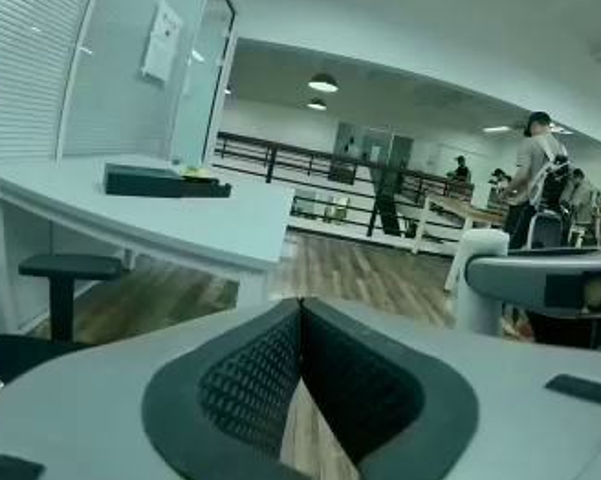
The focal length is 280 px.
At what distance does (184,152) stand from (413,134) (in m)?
3.731

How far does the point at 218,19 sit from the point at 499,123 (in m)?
5.018

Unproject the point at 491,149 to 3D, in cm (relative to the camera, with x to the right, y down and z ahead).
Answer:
(358.8, -150.7, 437.6)

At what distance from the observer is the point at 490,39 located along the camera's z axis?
8.372ft

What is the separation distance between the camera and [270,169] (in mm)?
3289

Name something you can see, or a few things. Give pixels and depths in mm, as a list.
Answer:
- railing [339,180]: 4038 mm
- box [151,182]: 805 mm

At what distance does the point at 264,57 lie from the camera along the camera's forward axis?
388.8 centimetres

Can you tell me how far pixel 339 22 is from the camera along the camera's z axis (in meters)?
2.548

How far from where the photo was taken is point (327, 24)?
2.557m

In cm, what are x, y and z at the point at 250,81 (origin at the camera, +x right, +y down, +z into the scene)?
(-86.4, -263.4, 409.3)

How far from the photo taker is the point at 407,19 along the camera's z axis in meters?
2.510

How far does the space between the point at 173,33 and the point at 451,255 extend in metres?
3.882

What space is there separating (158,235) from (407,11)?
3660 mm

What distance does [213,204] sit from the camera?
3.050 feet

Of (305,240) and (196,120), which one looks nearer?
(196,120)

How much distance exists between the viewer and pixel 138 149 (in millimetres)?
1575

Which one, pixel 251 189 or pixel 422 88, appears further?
pixel 422 88

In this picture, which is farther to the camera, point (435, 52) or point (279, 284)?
point (435, 52)
